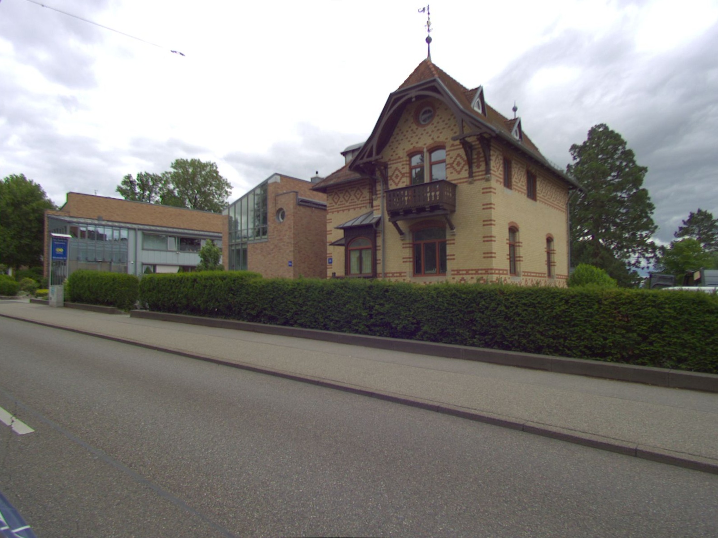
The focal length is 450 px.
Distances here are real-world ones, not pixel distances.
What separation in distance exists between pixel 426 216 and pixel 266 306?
8.63m

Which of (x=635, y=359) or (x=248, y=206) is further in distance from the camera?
(x=248, y=206)

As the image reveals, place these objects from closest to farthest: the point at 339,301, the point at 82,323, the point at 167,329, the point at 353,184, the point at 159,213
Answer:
the point at 339,301 → the point at 167,329 → the point at 82,323 → the point at 353,184 → the point at 159,213

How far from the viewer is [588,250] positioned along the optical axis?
185 ft

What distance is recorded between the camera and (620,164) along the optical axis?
177 ft

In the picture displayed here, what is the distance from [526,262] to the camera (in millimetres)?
20419

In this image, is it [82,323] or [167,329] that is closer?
[167,329]

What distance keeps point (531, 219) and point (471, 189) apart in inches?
183

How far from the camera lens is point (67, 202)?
42542mm

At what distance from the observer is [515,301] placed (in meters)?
8.35

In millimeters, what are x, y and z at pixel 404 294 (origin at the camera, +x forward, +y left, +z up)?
(9845, -976, -543)

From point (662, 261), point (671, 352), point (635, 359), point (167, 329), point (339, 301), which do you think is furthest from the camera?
point (662, 261)

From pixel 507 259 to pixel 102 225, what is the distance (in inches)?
1422

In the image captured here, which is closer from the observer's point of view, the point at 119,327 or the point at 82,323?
the point at 119,327

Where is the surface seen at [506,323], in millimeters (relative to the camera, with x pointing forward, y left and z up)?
(8371, -2705, -967)

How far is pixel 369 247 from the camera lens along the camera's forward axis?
2133 centimetres

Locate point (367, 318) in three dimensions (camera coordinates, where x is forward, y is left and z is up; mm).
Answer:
(10429, -193, -1117)

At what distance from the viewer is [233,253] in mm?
31363

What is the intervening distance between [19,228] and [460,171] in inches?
1697

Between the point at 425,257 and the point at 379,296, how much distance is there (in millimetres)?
13964

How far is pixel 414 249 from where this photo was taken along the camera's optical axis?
795 inches

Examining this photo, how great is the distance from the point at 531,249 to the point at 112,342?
17.5m

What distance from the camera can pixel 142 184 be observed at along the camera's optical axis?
237 feet
